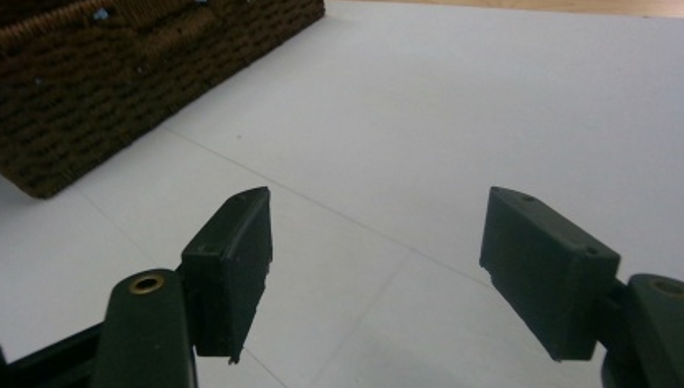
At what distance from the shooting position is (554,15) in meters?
0.334

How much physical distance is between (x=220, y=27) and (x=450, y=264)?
32.9 centimetres

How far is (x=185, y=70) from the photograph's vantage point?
356mm

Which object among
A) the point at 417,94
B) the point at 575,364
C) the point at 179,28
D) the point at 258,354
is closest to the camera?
the point at 575,364

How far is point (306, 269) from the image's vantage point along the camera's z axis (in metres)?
0.203

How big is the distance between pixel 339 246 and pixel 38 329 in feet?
0.617

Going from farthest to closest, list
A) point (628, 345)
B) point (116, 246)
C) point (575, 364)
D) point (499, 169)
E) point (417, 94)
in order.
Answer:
point (417, 94)
point (116, 246)
point (499, 169)
point (575, 364)
point (628, 345)

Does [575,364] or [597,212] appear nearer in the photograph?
[575,364]

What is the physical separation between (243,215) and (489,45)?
31.8cm

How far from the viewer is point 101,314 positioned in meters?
0.213

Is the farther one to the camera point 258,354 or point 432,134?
point 432,134

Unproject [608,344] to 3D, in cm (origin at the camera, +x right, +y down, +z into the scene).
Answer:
(4.9, 2.8, 6.5)

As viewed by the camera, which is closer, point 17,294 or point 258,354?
point 258,354

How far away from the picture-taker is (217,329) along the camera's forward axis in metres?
0.073

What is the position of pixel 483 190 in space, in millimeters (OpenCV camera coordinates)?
(84, -2, 214)

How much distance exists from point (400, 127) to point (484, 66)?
0.100m

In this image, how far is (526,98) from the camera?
26.2 centimetres

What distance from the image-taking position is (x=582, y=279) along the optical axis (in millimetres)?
67

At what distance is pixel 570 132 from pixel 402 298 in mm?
158

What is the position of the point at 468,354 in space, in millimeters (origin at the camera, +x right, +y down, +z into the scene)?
(55, 70, 155)

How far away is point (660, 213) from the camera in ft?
0.587

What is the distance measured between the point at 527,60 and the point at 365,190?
0.611ft

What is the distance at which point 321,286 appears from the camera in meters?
0.194
